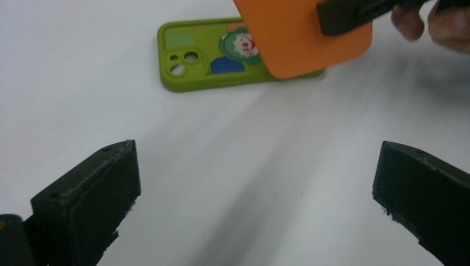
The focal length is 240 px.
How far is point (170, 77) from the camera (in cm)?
19.1
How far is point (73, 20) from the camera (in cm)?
23.1
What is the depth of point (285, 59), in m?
0.17
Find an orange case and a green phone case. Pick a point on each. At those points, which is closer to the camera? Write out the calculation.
Orange case: at (299, 52), depth ~ 16.4 cm
Green phone case: at (210, 58), depth ~ 20.6 cm
Depths: 16.4 < 20.6
Answer: orange case
